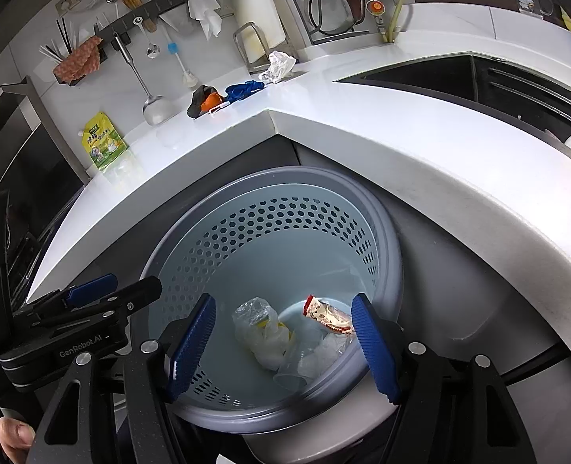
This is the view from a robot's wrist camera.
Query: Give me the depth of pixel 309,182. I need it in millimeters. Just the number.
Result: 263
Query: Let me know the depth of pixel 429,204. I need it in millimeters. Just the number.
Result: 120
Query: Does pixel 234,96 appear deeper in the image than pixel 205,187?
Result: yes
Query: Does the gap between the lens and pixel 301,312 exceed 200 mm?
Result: yes
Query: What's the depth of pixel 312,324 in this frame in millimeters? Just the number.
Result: 389
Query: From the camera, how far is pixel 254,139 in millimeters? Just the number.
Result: 282
